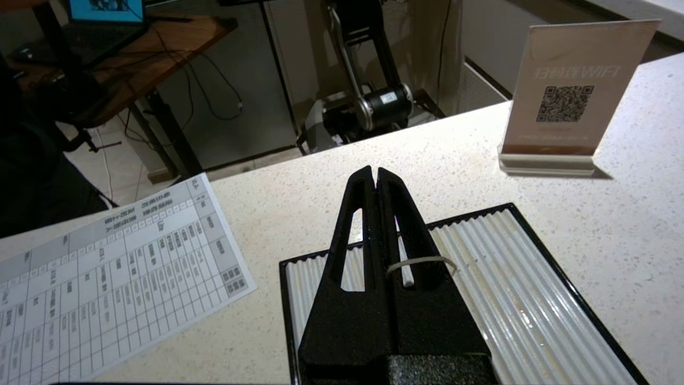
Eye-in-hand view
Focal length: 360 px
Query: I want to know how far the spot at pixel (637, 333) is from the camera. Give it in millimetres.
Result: Around 281 millimetres.
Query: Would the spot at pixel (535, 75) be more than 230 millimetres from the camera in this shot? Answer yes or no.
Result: yes
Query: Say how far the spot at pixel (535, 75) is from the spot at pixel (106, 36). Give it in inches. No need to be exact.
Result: Roughly 44 inches in a straight line.
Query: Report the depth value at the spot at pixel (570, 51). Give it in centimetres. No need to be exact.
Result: Roughly 33 centimetres.
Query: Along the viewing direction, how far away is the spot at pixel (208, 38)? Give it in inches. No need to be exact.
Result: It's roughly 37 inches from the lens.
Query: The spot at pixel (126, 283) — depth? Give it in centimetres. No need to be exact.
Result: 37 centimetres.
